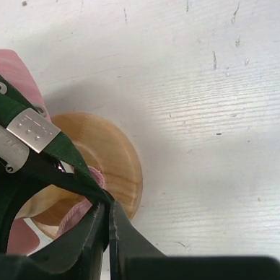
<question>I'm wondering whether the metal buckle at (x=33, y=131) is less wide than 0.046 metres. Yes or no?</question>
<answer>yes</answer>
